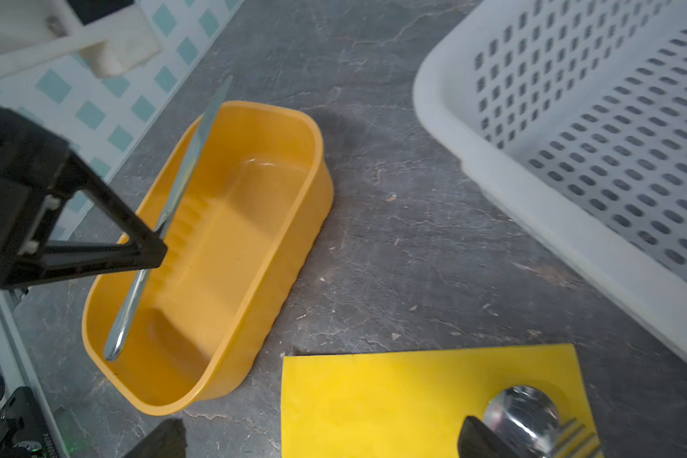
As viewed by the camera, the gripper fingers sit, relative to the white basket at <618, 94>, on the left.
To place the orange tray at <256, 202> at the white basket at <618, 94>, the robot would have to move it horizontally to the right in the image.
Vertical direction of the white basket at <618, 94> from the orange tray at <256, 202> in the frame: up
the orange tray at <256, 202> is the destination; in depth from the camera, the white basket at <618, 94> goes farther
